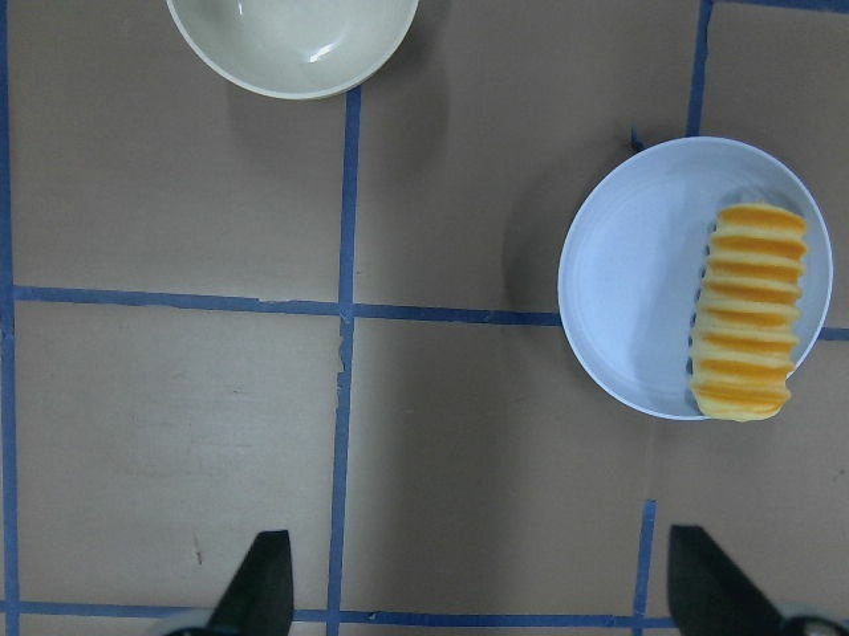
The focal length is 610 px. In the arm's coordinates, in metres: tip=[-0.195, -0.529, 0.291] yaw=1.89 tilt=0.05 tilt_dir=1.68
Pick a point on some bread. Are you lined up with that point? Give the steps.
Bread: at (744, 338)
Going straight down, the gripper lands at: (425, 351)
Error right in the picture: about 0.212 m
Error up in the picture: about 0.014 m
Picture right, in the arm's axes = (cos(yaw), sin(yaw)) = (cos(1.89), sin(1.89)) = (-0.314, 0.949)
Picture up, in the arm's axes = (-sin(yaw), cos(yaw)) = (-0.949, -0.314)
Move = error right * picture right + error up * picture up = 0.212 * (-0.314, 0.949) + 0.014 * (-0.949, -0.314) = (-0.080, 0.197) m
Target = tip + move = (-0.195, -0.529) + (-0.080, 0.197) = (-0.275, -0.332) m
Distance to move = sqrt((-0.080)^2 + 0.197^2) = 0.213 m
Lined up (within 0.02 m)? 0.213 >= 0.02, so no
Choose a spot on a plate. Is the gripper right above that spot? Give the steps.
Plate: at (632, 259)
Going straight down, the gripper lands at: (425, 351)
Error right in the picture: about 0.152 m
Error up in the picture: about 0.067 m
Picture right, in the arm's axes = (cos(yaw), sin(yaw)) = (cos(1.89), sin(1.89)) = (-0.314, 0.949)
Picture up, in the arm's axes = (-sin(yaw), cos(yaw)) = (-0.949, -0.314)
Move = error right * picture right + error up * picture up = 0.152 * (-0.314, 0.949) + 0.067 * (-0.949, -0.314) = (-0.111, 0.123) m
Target = tip + move = (-0.195, -0.529) + (-0.111, 0.123) = (-0.306, -0.406) m
Distance to move = sqrt((-0.111)^2 + 0.123^2) = 0.166 m
Lined up (within 0.02 m)? 0.166 >= 0.02, so no
